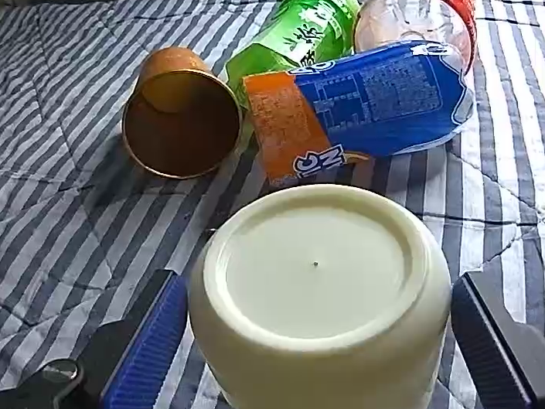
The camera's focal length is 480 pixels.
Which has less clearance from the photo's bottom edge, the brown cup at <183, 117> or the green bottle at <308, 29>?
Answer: the brown cup
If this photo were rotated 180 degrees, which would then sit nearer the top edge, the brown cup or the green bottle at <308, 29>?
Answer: the brown cup
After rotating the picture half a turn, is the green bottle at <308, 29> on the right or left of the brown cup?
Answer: left
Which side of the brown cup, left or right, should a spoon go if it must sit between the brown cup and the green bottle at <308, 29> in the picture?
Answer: right
